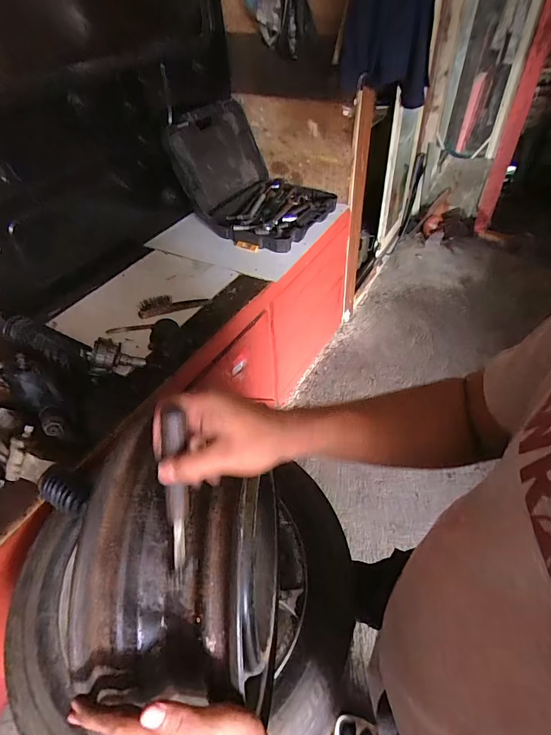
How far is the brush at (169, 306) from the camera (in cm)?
112.5
